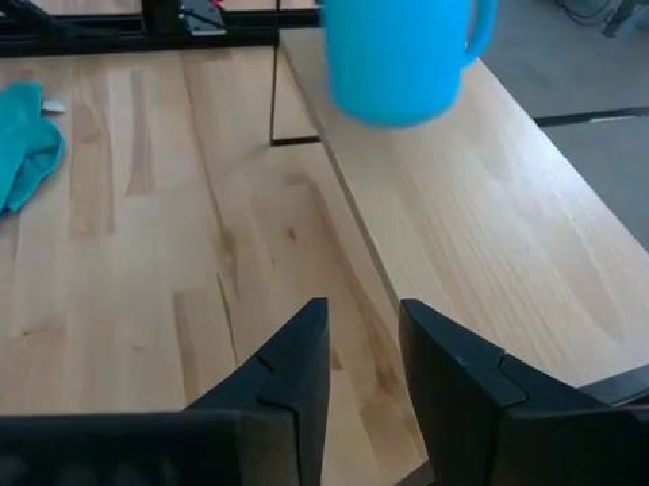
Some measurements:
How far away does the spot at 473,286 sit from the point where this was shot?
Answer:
The spot at 473,286 sits about 27.3 centimetres away.
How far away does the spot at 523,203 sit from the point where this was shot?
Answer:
The spot at 523,203 sits about 32.5 centimetres away.
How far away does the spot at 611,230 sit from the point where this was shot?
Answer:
The spot at 611,230 sits about 31.9 centimetres away.
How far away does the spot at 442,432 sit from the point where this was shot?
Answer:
The spot at 442,432 sits about 8.1 centimetres away.
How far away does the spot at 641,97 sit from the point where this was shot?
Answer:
The spot at 641,97 sits about 246.2 centimetres away.
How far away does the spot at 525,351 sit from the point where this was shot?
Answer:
The spot at 525,351 sits about 25.0 centimetres away.
